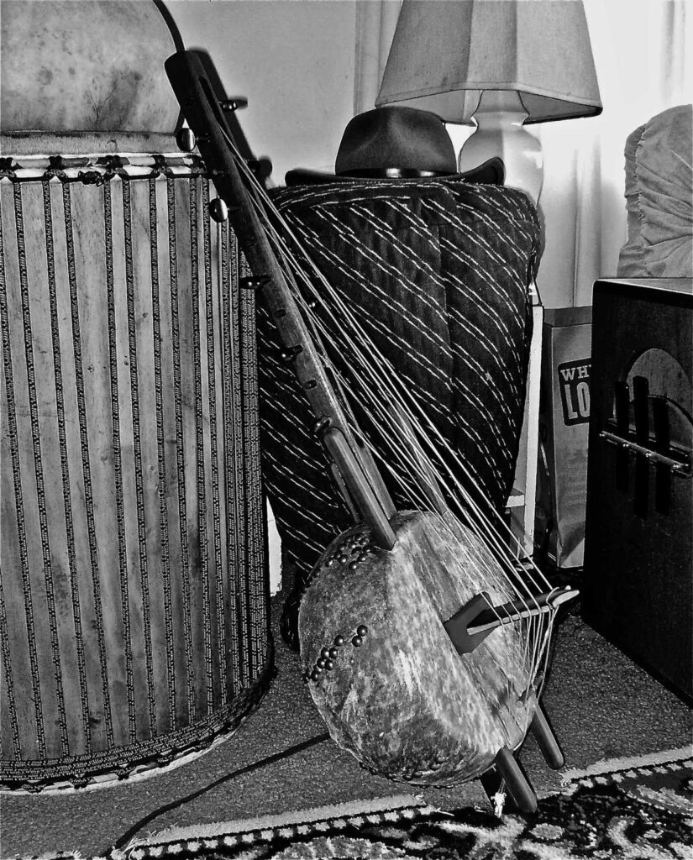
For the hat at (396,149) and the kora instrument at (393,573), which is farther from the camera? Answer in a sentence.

When the hat at (396,149) and the kora instrument at (393,573) are compared by camera distance, the farther is the hat.

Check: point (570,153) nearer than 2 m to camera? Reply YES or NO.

NO.

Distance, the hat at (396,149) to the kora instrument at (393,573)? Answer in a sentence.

The real-world distance between the hat at (396,149) and the kora instrument at (393,573) is approximately 0.76 m.

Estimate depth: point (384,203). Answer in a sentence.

Relative to the camera, point (384,203) sits at a depth of 1.99 m.

